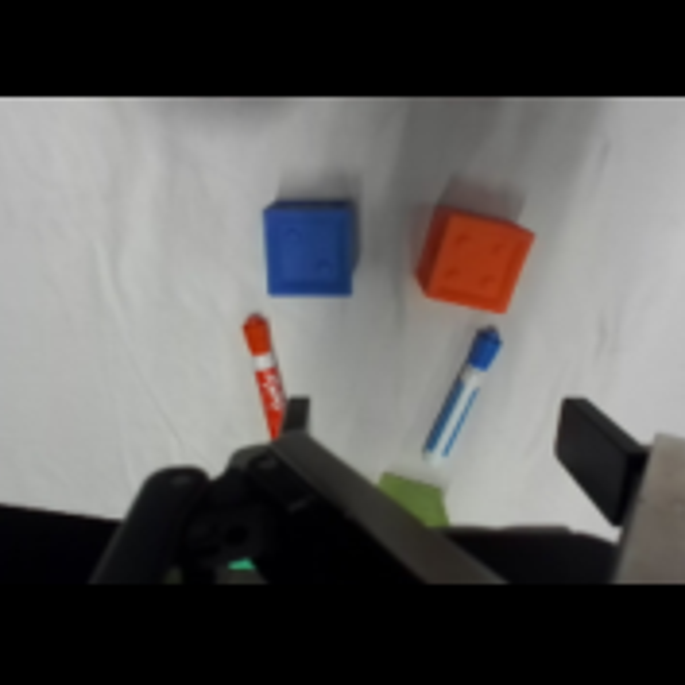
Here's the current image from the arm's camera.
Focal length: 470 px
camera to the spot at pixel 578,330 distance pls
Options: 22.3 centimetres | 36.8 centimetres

36.8 centimetres

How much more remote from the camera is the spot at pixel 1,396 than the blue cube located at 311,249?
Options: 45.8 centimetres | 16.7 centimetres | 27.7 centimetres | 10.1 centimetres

10.1 centimetres

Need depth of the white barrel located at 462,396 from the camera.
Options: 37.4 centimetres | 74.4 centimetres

37.4 centimetres

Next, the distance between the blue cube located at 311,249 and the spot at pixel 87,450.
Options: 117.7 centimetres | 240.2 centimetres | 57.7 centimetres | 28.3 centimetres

28.3 centimetres

